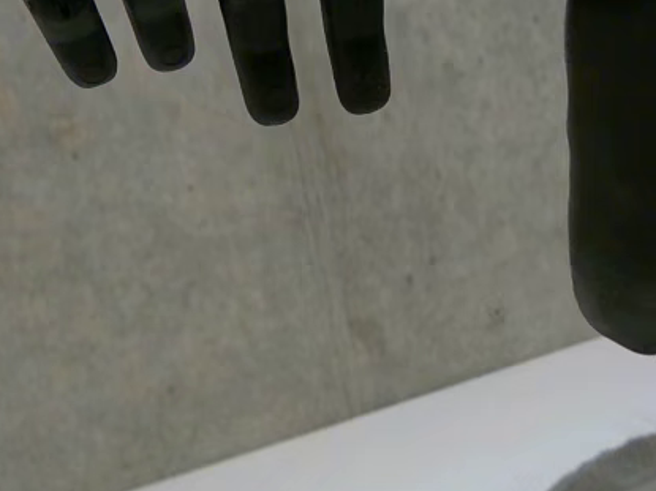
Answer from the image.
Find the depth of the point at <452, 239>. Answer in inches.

31.1 inches

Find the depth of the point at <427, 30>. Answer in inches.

29.8 inches

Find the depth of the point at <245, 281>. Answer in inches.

28.5 inches

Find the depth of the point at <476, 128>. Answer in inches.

30.9 inches

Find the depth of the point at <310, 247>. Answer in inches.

29.2 inches

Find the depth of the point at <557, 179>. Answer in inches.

32.3 inches

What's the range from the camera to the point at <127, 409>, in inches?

27.5 inches

